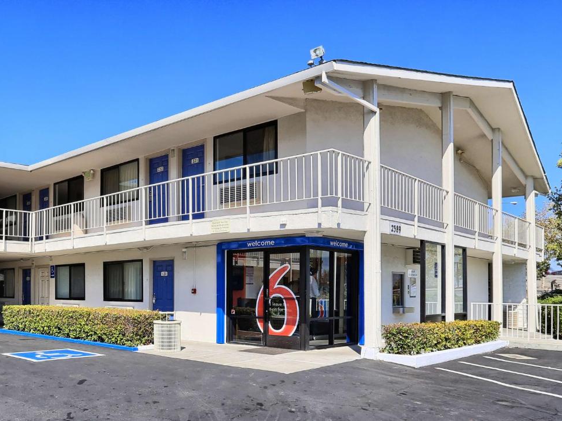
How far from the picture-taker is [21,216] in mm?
22560

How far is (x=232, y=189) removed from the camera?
46.6 ft

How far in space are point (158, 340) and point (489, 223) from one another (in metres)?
9.93

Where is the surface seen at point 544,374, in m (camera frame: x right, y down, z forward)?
(4.69, 2.92, 10.36)

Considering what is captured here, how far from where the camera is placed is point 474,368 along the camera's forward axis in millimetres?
10954

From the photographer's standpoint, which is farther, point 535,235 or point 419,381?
point 535,235

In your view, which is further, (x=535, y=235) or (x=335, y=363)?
(x=535, y=235)

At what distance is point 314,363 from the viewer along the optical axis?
35.1 ft

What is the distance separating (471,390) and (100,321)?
29.3 feet

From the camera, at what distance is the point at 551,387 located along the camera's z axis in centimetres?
923

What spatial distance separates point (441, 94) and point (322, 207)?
4.97m

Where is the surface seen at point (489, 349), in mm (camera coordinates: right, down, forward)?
(4846, 3227, 13532)

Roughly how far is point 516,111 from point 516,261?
21.9ft

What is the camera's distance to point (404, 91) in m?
13.1

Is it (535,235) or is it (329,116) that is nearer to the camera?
(329,116)

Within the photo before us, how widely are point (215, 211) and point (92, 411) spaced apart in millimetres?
8198

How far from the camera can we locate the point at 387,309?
1486 centimetres

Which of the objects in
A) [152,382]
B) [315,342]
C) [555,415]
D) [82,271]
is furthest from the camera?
[82,271]

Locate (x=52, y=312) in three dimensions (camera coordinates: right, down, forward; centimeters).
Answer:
(-623, 277, 1577)

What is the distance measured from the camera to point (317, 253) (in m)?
12.8

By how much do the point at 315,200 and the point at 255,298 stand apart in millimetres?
2792

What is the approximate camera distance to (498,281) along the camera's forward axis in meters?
15.9

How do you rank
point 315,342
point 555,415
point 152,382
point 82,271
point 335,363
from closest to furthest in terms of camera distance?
point 555,415 → point 152,382 → point 335,363 → point 315,342 → point 82,271
